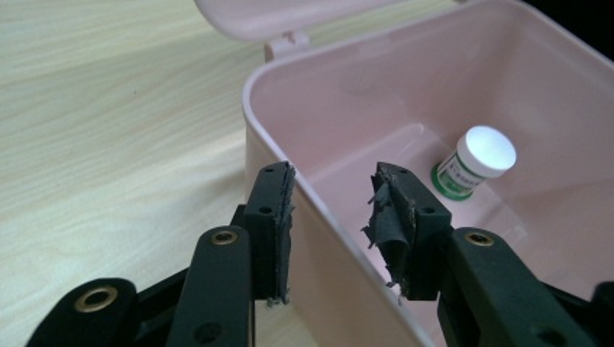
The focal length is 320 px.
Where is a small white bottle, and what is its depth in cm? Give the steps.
Pixel: (482, 158)
Opposite edges: (444, 194), (503, 134)
Size in pixels = sqrt((503 - 444)^2 + (194 - 134)^2) = 84 px
Actual size ≈ 6.4 cm
Distance = focal length * actual size / size in pixels = 320 * 6.4 / 84 = 24.4 cm
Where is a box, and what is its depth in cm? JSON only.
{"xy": [374, 99], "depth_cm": 22.1}
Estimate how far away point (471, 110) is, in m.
0.268
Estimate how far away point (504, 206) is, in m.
0.274
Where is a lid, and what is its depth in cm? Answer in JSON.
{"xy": [248, 19], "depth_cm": 14.6}
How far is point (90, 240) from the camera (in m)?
0.201
